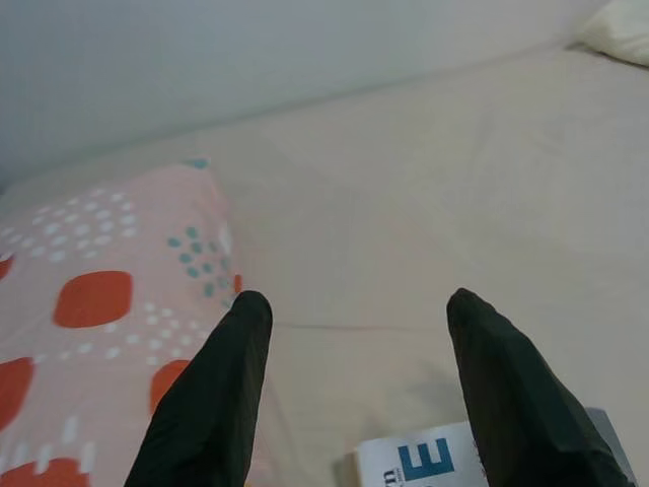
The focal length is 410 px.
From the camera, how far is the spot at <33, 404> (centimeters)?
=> 26.3 centimeters.
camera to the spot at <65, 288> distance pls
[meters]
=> 0.334 meters.
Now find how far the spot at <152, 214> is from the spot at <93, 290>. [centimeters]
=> 10.9 centimeters.
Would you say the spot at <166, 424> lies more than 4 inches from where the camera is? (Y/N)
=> N.
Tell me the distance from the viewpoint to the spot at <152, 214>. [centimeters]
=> 41.8 centimeters.
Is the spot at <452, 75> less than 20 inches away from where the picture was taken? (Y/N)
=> N.
